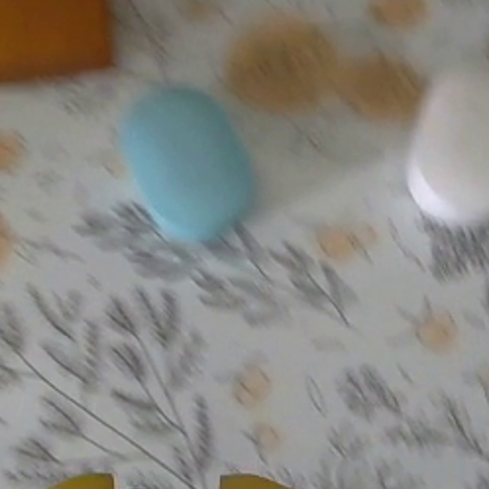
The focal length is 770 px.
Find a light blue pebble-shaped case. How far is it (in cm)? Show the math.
Position in the image: (185, 156)
Opposite edges: (152, 91), (223, 233)
Size in pixels = √((223 − 152)² + (233 − 91)²) = 159 px
Actual size ≈ 5.9 cm
Depth = focal length × actual size / size in pixels = 770 × 5.9 / 159 = 28.6 cm
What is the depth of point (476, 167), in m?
0.267
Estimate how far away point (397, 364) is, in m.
0.272
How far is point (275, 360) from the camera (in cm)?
27.6
